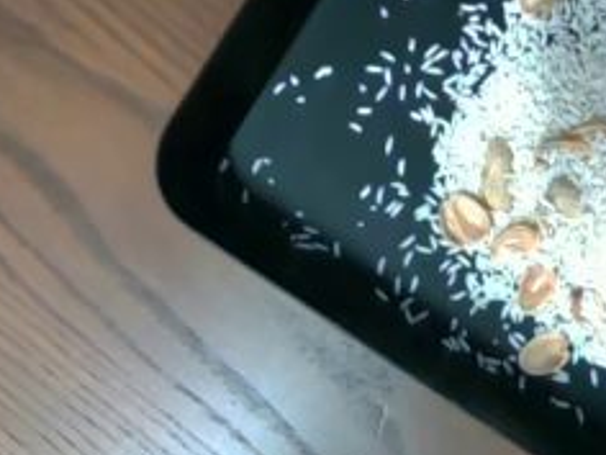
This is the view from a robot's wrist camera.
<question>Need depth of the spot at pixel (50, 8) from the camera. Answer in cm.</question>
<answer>about 34.5 centimeters</answer>
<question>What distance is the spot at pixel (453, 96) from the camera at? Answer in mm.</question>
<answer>about 312 millimeters</answer>
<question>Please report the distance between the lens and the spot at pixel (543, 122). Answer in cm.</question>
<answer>about 30.5 centimeters</answer>
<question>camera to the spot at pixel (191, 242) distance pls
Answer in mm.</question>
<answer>about 336 millimeters</answer>
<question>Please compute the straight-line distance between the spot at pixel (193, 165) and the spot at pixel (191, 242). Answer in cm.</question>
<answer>about 3.6 centimeters</answer>
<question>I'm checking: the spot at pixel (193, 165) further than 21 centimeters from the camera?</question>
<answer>yep</answer>
